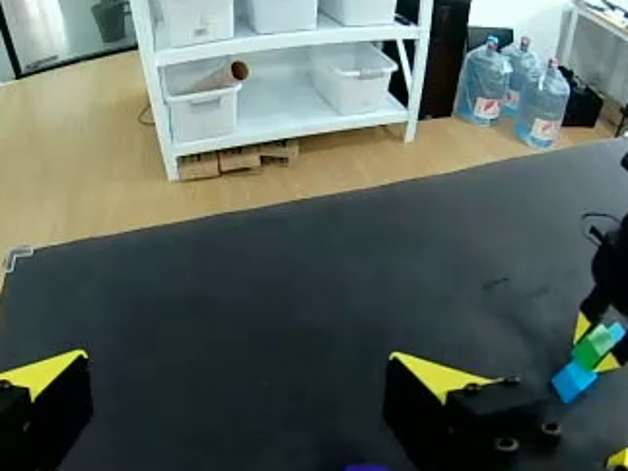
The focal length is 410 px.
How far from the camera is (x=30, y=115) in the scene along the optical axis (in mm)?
1987

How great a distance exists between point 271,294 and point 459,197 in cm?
28.7

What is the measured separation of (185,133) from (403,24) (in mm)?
1017

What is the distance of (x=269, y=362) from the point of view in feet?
1.15

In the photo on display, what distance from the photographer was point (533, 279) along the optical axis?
0.43 meters

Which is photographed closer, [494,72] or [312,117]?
[312,117]

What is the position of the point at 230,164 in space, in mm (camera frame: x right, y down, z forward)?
(-345, -296, 1662)

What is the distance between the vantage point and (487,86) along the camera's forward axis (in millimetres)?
1899

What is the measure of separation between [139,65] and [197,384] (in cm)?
271.0

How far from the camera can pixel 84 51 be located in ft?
8.20

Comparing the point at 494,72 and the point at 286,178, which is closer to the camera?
the point at 286,178

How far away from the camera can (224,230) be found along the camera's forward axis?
17.90 inches

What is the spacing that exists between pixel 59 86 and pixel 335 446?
286.2cm

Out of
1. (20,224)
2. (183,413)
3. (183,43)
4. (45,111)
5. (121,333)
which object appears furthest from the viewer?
(45,111)

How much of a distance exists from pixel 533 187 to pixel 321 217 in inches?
13.13

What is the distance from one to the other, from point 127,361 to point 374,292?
0.25 m

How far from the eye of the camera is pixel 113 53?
8.563ft

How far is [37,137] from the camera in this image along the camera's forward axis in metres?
1.83

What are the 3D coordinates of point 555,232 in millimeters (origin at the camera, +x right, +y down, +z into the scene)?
(330, 2, 487)

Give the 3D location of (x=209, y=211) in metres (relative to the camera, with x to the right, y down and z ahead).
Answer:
(-0.400, -0.092, 1.526)

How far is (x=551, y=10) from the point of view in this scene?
219.8 centimetres

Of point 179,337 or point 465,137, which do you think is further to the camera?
point 465,137

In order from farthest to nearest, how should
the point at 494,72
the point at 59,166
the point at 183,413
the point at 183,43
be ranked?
1. the point at 494,72
2. the point at 59,166
3. the point at 183,43
4. the point at 183,413
